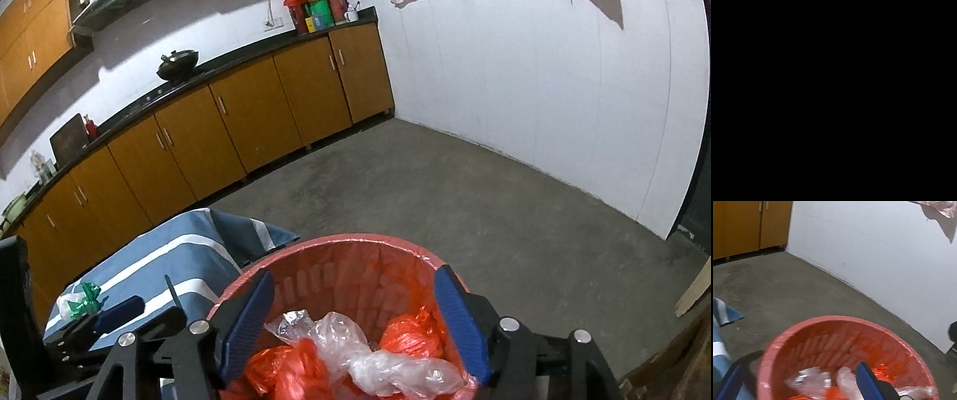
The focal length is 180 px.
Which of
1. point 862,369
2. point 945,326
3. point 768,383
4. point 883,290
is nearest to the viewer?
point 862,369

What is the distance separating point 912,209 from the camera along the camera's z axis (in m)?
1.032

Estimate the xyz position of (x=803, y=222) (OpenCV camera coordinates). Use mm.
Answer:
(-286, -809, 1669)

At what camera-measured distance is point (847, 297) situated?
1.409 metres

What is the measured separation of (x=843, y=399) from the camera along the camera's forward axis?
23.0cm

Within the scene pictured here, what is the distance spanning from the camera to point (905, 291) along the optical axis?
1263 mm

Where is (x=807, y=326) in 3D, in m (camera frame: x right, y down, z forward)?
(-0.044, 0.042, 0.274)

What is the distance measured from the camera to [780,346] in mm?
222

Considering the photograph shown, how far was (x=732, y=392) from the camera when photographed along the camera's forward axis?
74 mm

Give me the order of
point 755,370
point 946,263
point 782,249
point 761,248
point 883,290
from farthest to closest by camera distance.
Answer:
point 782,249 > point 761,248 > point 883,290 > point 946,263 > point 755,370

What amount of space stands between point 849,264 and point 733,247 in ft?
3.546

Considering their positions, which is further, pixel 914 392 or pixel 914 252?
pixel 914 252

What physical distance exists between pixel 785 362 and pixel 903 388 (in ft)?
0.655

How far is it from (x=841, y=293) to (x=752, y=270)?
80.3 cm

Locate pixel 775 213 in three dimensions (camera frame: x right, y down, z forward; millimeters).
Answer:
(-555, -906, 1571)

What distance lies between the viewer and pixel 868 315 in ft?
4.156

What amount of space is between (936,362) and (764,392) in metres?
1.229

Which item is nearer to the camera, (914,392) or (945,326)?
(914,392)

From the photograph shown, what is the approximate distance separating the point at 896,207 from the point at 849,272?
0.702 meters

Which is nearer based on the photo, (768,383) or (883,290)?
(768,383)

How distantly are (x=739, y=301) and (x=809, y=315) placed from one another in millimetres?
476

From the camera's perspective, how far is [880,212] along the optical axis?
1188 mm

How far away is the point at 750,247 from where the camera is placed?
61.31 inches
